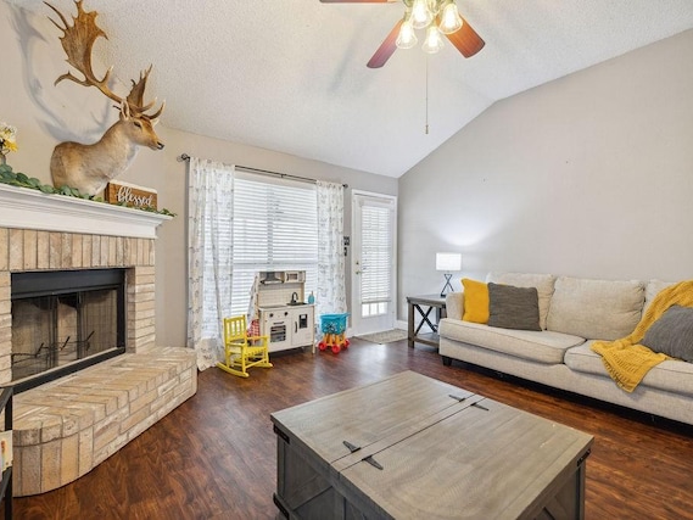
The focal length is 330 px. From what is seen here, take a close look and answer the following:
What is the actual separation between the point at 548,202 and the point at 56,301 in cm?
458

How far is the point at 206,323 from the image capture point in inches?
138

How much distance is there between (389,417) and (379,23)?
9.55 feet

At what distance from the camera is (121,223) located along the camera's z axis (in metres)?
2.57

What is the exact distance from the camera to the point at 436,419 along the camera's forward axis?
1.52 metres

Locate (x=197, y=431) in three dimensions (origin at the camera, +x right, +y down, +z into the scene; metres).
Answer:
(-1.00, 1.15, 2.20)

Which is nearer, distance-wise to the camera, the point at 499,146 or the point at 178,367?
the point at 178,367

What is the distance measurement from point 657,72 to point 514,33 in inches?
51.9

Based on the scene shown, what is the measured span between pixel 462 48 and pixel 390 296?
360 centimetres

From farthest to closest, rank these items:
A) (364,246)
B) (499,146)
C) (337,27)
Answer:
(364,246), (499,146), (337,27)

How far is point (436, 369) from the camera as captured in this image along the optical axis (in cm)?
347

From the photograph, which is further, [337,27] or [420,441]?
[337,27]

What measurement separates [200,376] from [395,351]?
2207 mm

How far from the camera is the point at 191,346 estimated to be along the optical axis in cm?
337

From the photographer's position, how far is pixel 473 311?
11.4 feet

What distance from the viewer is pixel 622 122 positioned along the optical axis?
3146 mm

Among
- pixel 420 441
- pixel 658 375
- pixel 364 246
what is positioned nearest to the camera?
pixel 420 441

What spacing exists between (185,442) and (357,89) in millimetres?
3370

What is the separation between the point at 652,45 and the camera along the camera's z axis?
9.74ft

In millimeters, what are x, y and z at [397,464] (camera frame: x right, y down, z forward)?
(182, 731, 1181)

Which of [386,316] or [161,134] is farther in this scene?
[386,316]

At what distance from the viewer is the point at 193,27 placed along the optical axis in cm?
246

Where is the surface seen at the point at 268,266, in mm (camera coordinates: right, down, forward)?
(-943, 75, 3970)
